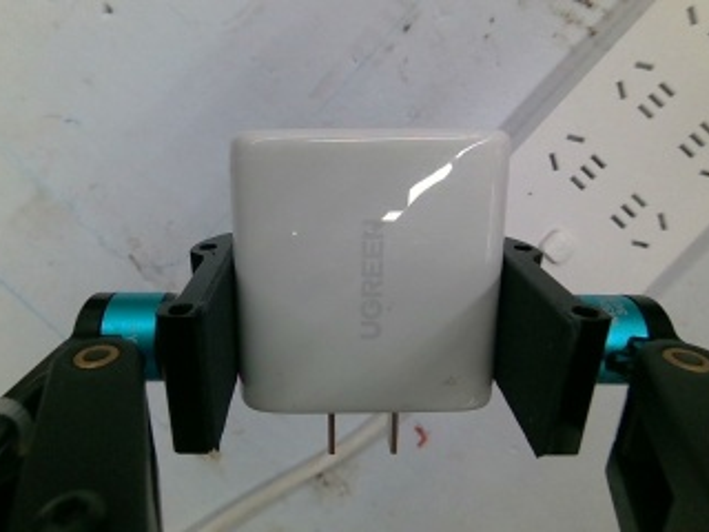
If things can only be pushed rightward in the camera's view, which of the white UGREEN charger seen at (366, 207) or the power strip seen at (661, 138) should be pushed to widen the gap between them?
the power strip
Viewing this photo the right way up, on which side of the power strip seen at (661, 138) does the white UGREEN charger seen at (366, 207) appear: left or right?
left
